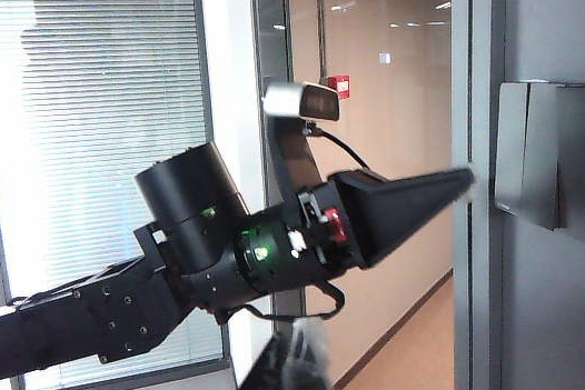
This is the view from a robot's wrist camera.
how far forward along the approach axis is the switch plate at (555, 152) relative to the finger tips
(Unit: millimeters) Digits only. 190
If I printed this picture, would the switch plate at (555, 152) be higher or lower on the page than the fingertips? higher
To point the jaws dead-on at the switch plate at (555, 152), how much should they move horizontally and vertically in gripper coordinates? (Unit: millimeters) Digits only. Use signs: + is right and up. (+131, -76)
